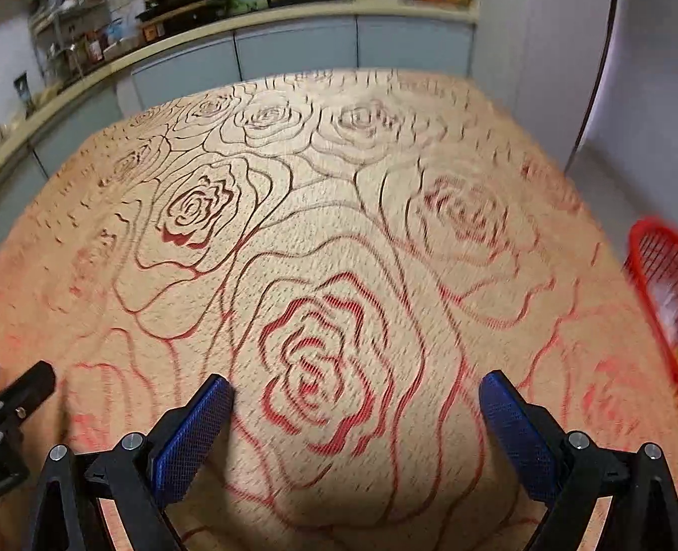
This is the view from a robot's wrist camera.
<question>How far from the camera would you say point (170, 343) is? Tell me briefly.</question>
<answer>About 4.9 inches.</answer>
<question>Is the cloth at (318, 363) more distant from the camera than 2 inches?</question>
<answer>yes</answer>
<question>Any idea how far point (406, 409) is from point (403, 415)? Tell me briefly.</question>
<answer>Approximately 0.1 inches.</answer>
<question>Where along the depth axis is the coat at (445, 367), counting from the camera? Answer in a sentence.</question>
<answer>The camera can't see the coat from here.</answer>
